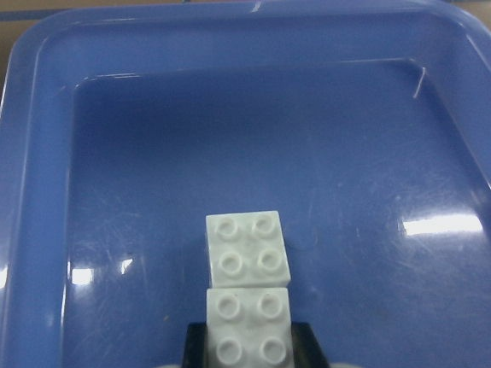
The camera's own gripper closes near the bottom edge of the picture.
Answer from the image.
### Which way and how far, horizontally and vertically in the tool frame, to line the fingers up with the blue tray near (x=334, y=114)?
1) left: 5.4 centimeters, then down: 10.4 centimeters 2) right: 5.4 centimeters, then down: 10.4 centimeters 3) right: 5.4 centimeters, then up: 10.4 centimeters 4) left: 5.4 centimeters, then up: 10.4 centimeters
3) right: 5.4 centimeters, then up: 10.4 centimeters

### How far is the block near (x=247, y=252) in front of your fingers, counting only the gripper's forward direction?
0.6 centimeters

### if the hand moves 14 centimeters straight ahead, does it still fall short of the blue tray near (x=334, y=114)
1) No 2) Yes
1) No

